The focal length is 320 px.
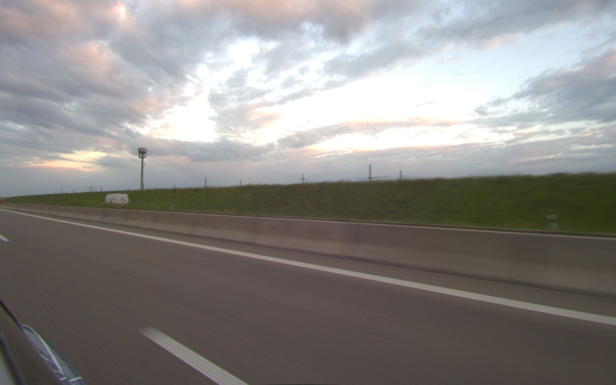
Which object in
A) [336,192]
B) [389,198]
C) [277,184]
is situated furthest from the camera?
[277,184]

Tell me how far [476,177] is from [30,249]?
31.8 meters

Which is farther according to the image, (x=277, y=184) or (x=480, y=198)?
(x=277, y=184)

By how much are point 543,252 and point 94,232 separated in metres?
16.0

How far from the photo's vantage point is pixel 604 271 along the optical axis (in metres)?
4.68

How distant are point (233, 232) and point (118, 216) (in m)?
10.5

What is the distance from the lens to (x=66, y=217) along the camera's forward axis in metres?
24.3

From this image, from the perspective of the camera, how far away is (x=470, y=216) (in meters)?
25.2

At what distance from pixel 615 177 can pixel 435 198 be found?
12.2 meters

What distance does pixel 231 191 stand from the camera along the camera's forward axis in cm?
5376

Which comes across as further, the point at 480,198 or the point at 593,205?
the point at 480,198

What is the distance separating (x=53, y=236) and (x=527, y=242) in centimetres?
1573

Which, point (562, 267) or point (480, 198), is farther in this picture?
point (480, 198)

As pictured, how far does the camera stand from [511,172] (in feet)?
93.0

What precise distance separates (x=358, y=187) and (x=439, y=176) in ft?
29.0

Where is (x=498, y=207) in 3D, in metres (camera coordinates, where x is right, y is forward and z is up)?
(15.21, 24.88, -1.21)

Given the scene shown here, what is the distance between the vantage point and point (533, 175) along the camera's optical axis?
27017 millimetres

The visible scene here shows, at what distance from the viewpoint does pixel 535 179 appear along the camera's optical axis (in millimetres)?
26268

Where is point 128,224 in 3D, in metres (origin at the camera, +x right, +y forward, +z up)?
(-8.89, 16.28, -1.63)

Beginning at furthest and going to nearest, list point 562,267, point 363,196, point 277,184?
1. point 277,184
2. point 363,196
3. point 562,267

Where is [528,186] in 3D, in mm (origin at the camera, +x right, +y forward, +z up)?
(18215, 25879, 413)

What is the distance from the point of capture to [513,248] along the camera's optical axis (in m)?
5.42

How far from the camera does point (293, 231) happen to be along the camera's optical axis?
8.83m
